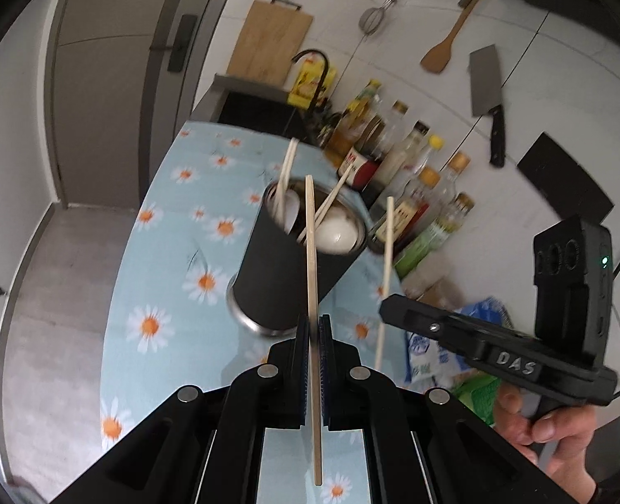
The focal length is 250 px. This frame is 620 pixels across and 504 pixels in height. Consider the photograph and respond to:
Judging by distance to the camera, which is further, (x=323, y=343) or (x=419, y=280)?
(x=419, y=280)

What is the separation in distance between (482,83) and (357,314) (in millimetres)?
525

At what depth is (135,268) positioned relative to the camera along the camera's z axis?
0.937 feet

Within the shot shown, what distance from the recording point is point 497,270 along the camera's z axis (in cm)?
34.4

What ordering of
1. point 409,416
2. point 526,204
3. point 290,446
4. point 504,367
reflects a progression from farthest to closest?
point 526,204
point 290,446
point 504,367
point 409,416

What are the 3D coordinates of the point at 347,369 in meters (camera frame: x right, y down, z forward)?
(0.013, 0.041, 0.082)

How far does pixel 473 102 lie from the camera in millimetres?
381

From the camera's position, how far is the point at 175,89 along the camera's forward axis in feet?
2.859

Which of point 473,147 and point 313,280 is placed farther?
point 473,147

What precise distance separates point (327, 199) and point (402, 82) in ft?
1.996

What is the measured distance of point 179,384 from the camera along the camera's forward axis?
0.225 metres

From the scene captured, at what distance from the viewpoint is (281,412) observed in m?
0.066

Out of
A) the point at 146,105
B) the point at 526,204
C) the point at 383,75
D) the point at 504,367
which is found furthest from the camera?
the point at 146,105

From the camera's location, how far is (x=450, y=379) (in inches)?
13.15

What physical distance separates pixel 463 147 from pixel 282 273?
45.2cm

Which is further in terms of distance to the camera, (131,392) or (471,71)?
(471,71)

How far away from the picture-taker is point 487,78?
0.330 meters

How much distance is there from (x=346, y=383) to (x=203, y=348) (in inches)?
9.55

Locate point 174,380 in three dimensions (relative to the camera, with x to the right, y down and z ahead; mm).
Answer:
(-149, 139, 225)

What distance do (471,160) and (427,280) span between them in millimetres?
254

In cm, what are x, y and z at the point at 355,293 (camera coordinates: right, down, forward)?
(7.6, 6.9, 41.7)

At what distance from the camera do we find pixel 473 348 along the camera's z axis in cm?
10.3

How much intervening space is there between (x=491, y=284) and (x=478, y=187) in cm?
18.1
